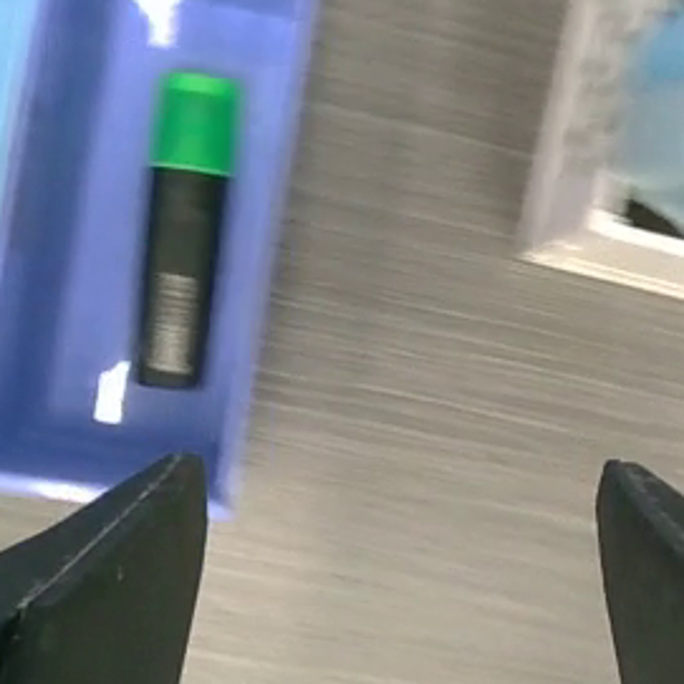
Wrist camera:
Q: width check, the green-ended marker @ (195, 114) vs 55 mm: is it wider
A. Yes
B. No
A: B
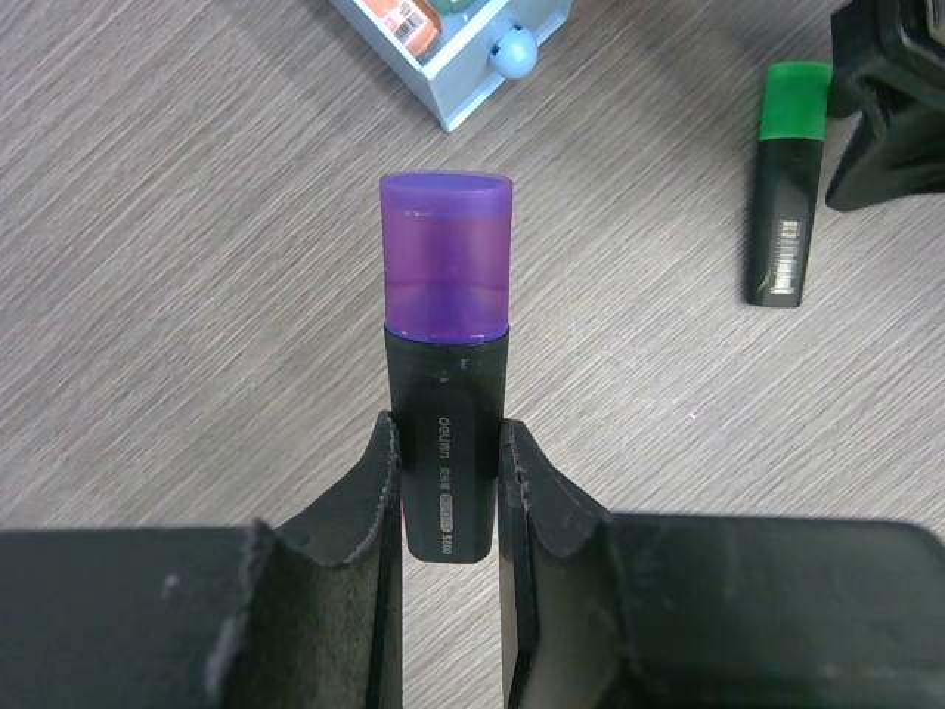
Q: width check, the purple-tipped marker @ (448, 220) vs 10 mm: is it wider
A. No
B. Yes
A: B
